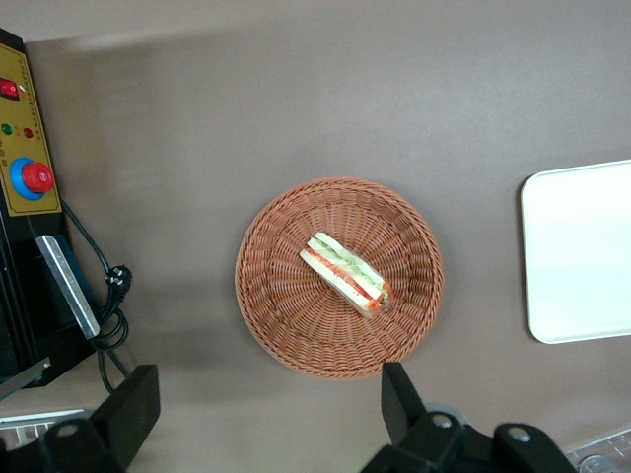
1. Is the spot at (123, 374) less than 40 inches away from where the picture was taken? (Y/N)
Y
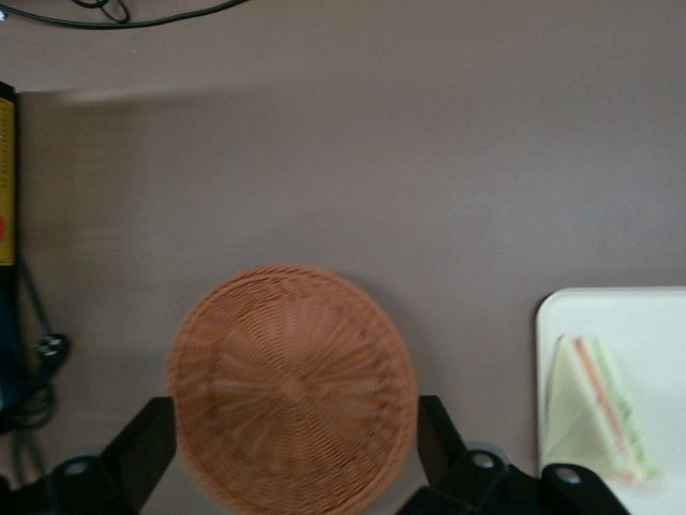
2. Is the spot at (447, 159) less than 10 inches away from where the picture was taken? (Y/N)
N
